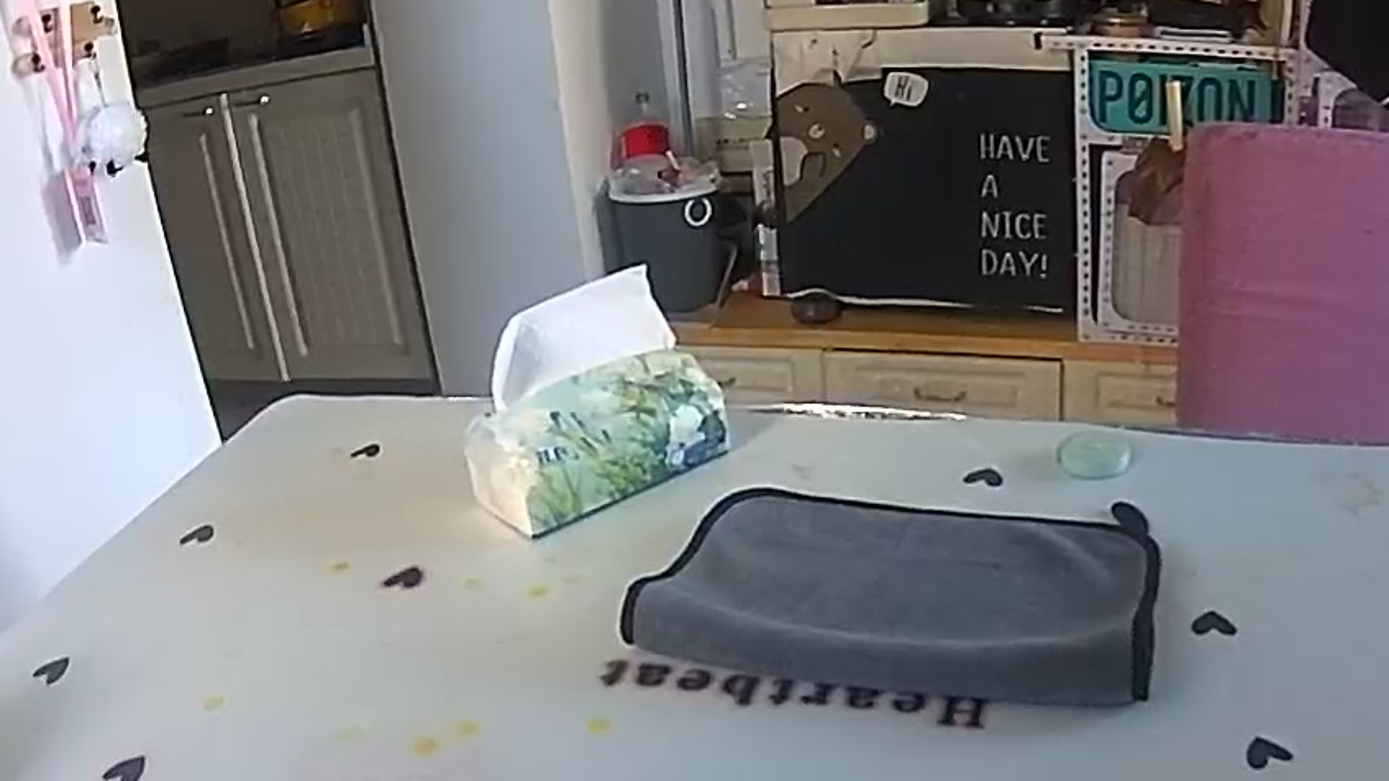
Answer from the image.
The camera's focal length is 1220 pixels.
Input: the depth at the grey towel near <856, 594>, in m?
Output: Around 0.727 metres
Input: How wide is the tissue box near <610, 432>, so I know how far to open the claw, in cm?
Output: Around 9.4 centimetres
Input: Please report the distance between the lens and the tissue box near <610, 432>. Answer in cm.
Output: Around 83.6 centimetres
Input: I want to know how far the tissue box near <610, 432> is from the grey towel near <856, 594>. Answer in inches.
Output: Around 8.8 inches
